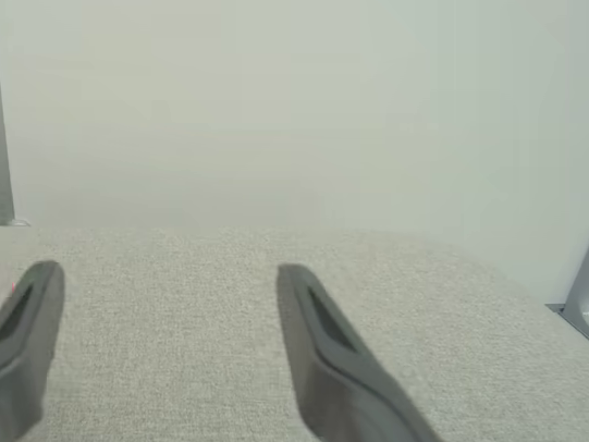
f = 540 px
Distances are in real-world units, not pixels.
What is the direct line distance between the point at column 179, row 332 and the point at column 308, row 36? 0.53 metres
Determine the additional camera distance of the point at column 259, row 1 over the point at column 179, row 332. 0.38 metres
Please give distance of the point at column 259, row 1 from the point at column 25, row 195. 0.42 metres
